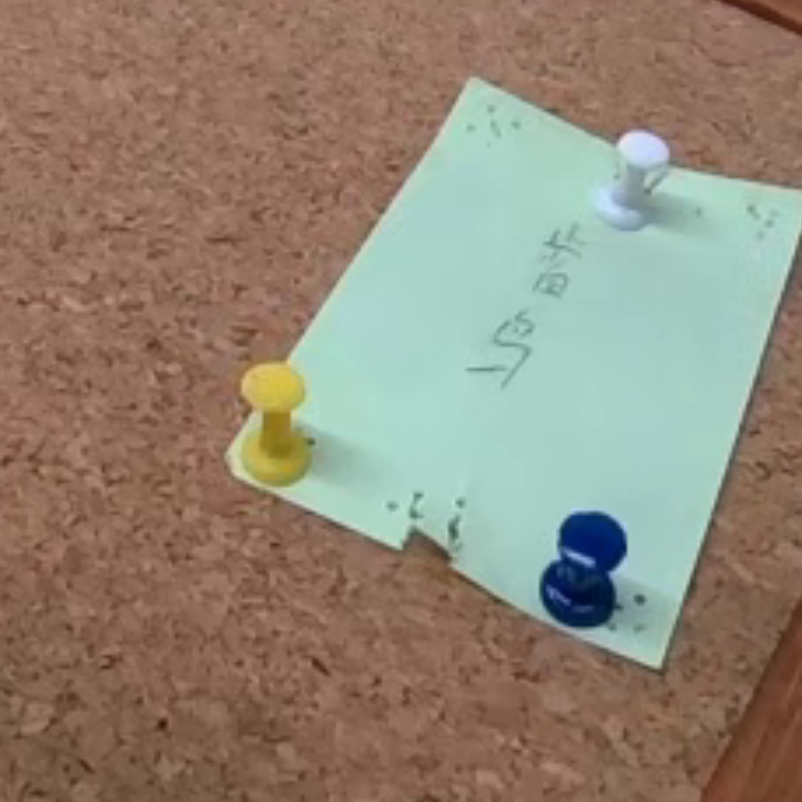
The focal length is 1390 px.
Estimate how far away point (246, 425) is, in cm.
15.3
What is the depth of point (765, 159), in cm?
19.8
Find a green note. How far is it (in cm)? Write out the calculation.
Location: (551, 358)
Endpoints: (333, 289), (735, 433)
Apparent span = sqrt((735 - 333)^2 + (433 - 289)^2) = 427 px
Actual span ≈ 5.0 cm
Distance = focal length * actual span / apparent span = 1390 * 5.0 / 427 = 16.3 cm
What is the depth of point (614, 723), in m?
0.132
